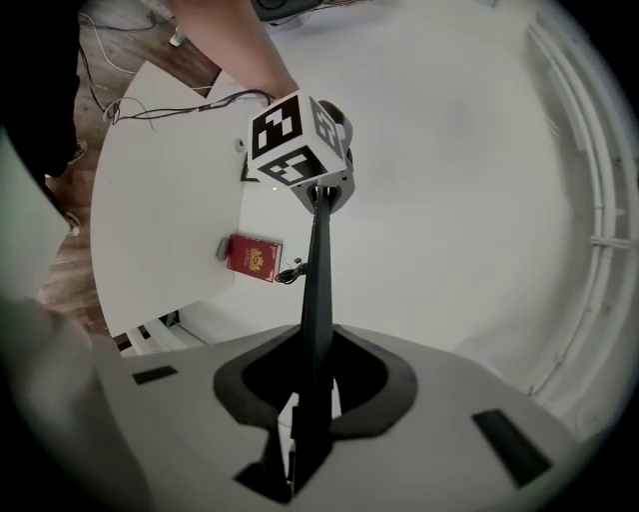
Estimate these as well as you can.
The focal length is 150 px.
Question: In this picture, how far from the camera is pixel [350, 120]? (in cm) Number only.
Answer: 52.5

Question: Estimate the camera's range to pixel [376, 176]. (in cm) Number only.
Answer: 54.6

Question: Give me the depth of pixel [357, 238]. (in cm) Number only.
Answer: 60.1

